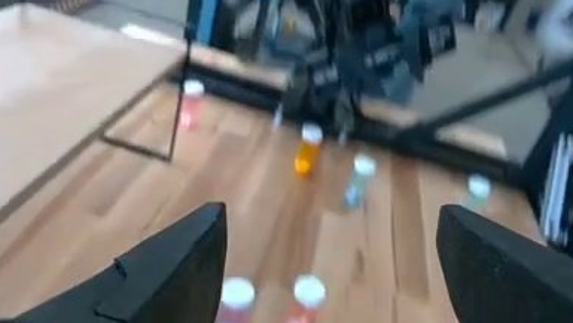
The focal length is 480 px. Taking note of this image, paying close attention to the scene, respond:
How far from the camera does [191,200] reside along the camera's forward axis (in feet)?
1.87

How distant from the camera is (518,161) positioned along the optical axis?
810 millimetres

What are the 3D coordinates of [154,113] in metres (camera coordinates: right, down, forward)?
(-0.194, -0.070, 0.711)

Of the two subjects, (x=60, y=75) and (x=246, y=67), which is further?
(x=246, y=67)

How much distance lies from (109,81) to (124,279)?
0.41 meters

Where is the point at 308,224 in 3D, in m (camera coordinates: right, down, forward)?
(0.027, 0.075, 0.585)

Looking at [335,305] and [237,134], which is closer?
[335,305]

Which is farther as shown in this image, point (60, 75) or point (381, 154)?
point (381, 154)

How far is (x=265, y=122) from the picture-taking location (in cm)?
76.9

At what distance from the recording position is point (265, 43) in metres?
2.87

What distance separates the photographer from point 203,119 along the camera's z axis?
728 millimetres

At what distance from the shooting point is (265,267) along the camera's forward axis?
1.676 feet

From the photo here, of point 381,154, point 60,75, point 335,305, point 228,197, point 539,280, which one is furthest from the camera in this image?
point 381,154

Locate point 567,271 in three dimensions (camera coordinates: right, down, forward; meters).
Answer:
(0.043, 0.017, 0.073)

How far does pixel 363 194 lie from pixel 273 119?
0.672 ft

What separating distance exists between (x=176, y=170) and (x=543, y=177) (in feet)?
1.83

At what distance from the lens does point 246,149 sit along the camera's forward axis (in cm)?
68.9

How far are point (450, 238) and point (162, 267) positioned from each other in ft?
0.19

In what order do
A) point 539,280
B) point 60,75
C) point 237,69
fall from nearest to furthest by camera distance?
1. point 539,280
2. point 60,75
3. point 237,69

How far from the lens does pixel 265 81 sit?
866 mm

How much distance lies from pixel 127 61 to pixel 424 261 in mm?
406

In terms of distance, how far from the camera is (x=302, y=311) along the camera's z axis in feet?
1.56
